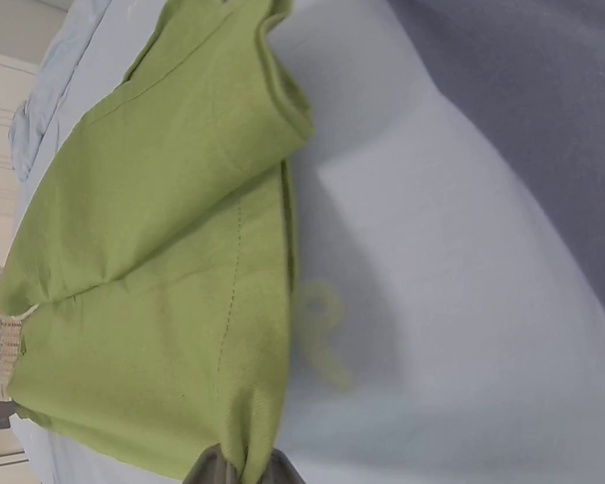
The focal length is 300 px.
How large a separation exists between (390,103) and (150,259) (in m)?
0.13

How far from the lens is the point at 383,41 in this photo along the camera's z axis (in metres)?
0.10

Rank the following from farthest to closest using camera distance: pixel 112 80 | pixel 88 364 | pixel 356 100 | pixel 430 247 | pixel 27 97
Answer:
pixel 27 97
pixel 112 80
pixel 88 364
pixel 356 100
pixel 430 247

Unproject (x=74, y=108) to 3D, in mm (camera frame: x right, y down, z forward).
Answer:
(-361, -242, 400)

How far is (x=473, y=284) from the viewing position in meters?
0.07

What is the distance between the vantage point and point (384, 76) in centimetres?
9.9

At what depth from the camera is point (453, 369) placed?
0.07 m

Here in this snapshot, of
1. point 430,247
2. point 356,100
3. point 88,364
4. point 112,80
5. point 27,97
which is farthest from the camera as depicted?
point 27,97

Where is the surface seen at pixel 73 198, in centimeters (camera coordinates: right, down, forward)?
(-16.3, -3.8, 18.1)

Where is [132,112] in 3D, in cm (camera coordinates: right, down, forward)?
(-10.1, -8.5, 16.5)

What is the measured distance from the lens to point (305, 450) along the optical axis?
88mm

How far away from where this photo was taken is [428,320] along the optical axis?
79mm

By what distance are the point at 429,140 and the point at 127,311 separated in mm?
165

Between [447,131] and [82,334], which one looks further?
[82,334]

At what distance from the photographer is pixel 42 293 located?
21.6 centimetres

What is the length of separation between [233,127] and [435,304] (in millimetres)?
83

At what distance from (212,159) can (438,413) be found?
0.11 metres

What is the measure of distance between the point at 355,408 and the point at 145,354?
0.354 ft

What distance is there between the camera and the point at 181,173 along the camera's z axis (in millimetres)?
113

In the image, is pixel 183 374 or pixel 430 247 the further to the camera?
pixel 183 374

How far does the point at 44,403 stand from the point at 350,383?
263mm

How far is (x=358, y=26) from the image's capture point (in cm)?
10.8

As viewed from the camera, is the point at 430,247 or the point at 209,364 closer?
the point at 430,247
